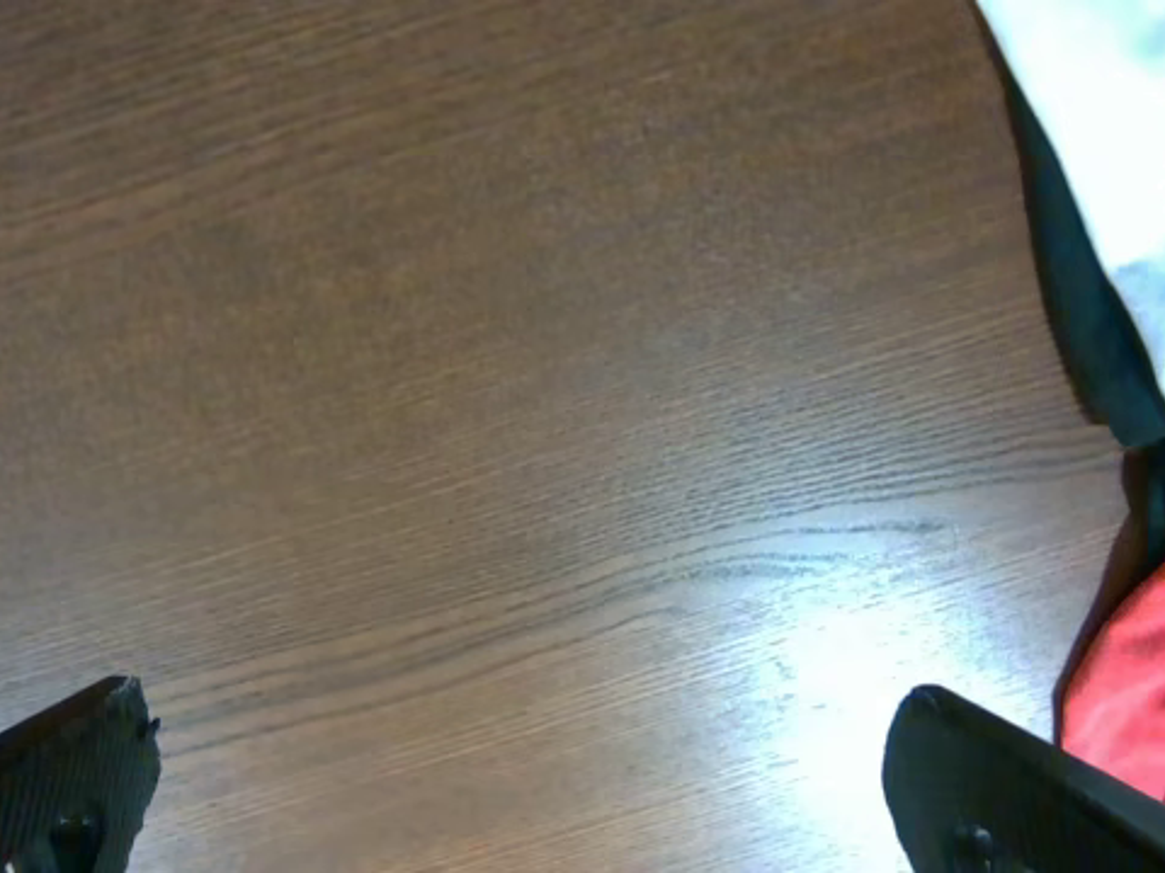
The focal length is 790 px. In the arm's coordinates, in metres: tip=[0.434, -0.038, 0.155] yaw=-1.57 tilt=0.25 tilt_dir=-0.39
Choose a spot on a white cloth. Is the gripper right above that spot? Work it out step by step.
White cloth: at (1161, 81)
Going straight down, the gripper lands at: (474, 440)
Error right in the picture ≈ 0.196 m
Error up in the picture ≈ 0.109 m
Picture right, in the arm's axes = (cos(yaw), sin(yaw)) = (cos(-1.57), sin(-1.57)) = (0.001, -1.000)
Picture up, in the arm's axes = (-sin(yaw), cos(yaw)) = (1.000, 0.001)
Move = error right · picture right + error up · picture up = 0.196 · (0.001, -1.000) + 0.109 · (1.000, 0.001) = (0.109, -0.196) m
Target = tip + move = (0.434, -0.038) + (0.109, -0.196) = (0.543, -0.234) m
Distance to move = √(0.109² + (-0.196)²) = 0.224 m
Lined up (within 0.02 m)? 0.224 ≥ 0.02, so no
